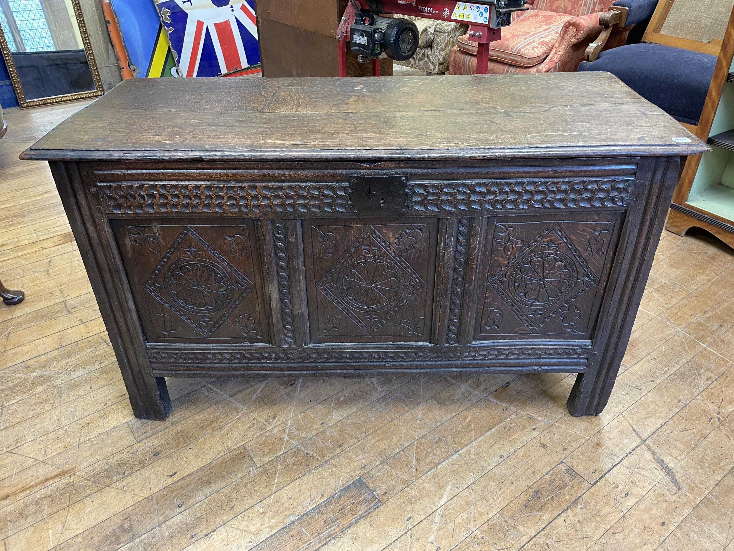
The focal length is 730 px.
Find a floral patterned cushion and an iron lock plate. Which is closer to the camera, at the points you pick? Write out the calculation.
Floral patterned cushion: pixel (523, 39), depth ≈ 302.9 cm
Iron lock plate: pixel (379, 195), depth ≈ 132.1 cm
Compare the depths: 132.1 < 302.9
Closer to the camera: iron lock plate
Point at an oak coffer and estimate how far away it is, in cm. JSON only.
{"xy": [370, 222], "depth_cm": 137.1}
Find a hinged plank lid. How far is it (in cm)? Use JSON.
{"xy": [365, 118], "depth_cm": 141.6}
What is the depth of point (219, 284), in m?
1.434
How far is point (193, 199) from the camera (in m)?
1.327
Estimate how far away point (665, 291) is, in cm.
199.5
